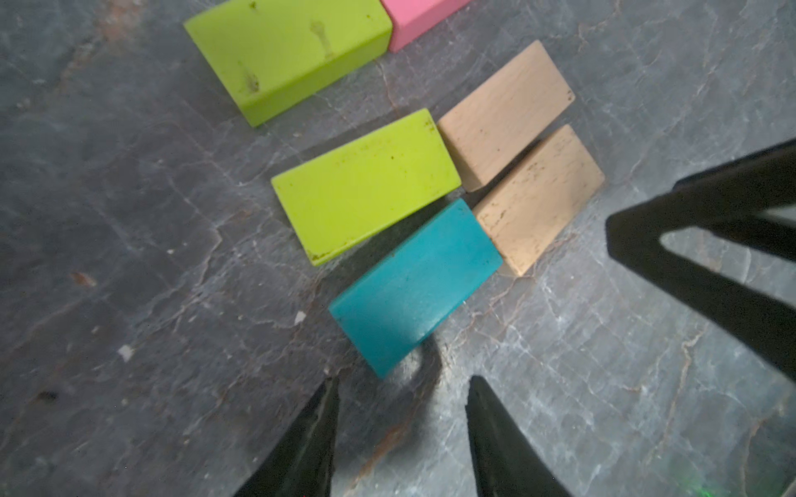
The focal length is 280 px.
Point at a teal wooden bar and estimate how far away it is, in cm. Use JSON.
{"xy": [416, 286], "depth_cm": 9.7}
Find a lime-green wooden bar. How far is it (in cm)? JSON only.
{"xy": [366, 184], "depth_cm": 9.5}
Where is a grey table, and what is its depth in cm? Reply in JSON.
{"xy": [129, 215], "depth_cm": 9.0}
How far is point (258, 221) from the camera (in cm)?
9.9
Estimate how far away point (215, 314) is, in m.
0.094
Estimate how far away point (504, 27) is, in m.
0.129
